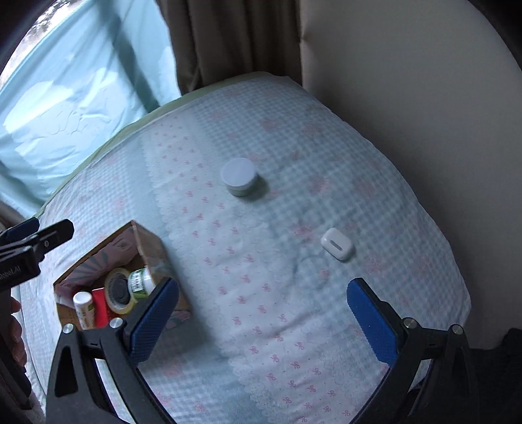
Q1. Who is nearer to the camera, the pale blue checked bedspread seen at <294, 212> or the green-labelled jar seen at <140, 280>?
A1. The green-labelled jar

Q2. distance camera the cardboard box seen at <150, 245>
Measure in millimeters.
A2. 315 mm

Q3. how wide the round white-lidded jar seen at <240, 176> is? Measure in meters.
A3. 0.067 m

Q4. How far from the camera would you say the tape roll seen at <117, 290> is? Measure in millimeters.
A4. 302 mm

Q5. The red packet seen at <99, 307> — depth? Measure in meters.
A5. 0.293 m

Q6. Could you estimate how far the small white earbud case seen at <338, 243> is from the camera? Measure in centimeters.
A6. 33.6 cm

